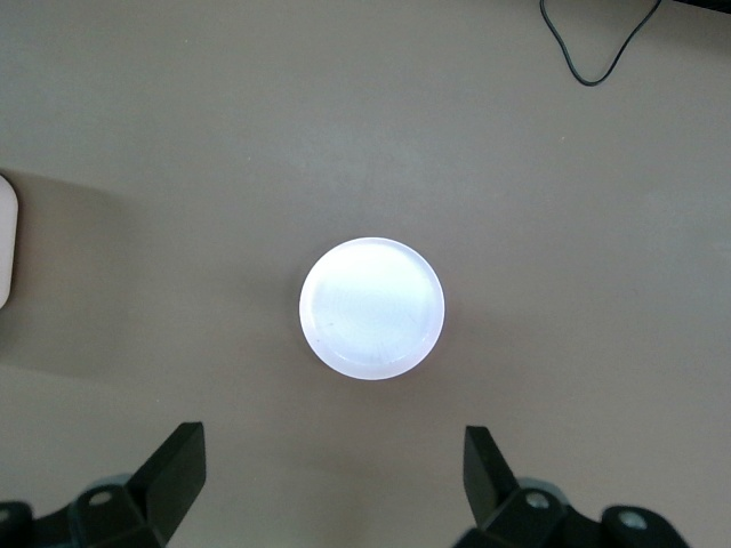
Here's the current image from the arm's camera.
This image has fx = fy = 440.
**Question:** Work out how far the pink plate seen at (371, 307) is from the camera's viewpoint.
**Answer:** ~573 mm

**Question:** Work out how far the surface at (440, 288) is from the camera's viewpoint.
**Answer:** ~557 mm

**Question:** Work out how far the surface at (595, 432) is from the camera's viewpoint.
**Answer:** ~595 mm

